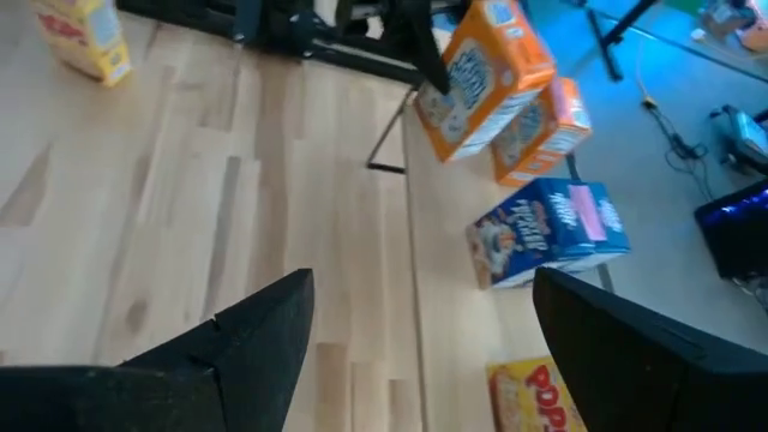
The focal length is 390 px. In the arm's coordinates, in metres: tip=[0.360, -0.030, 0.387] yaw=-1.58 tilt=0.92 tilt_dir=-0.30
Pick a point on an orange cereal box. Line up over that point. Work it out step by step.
Orange cereal box: pixel (534, 407)
Spot straight below the gripper: (274, 394)
Offset right in the picture ≈ 0.187 m
Offset up in the picture ≈ -0.019 m
Picture right, in the arm's axes = (cos(yaw), sin(yaw)) = (cos(-1.58), sin(-1.58)) = (-0.009, -1.000)
Picture up, in the arm's axes = (-sin(yaw), cos(yaw)) = (1.000, -0.009)
Move = offset right × picture right + offset up × picture up = 0.187 × (-0.009, -1.000) + (-0.019) × (1.000, -0.009) = (-0.021, -0.187) m
Target = tip + move = (0.360, -0.030) + (-0.021, -0.187) = (0.339, -0.217) m
Length of the move = √((-0.021)² + (-0.187)²) = 0.188 m
Lined up already (within 0.02 m)? 0.188 ≥ 0.02, so no
